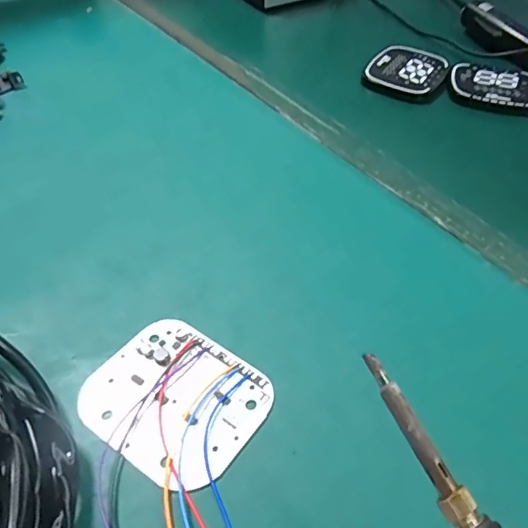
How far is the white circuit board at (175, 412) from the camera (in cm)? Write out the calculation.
Opposite edges: (112, 355), (237, 456)
True size ≈ 9.7 cm
Size in the image = √((237 - 112)² + (456 - 355)²) = 161 px
Focal length ≈ 490 px
Distance = focal length · true size / size in the image = 490 · 9.7 / 161 = 29.5 cm
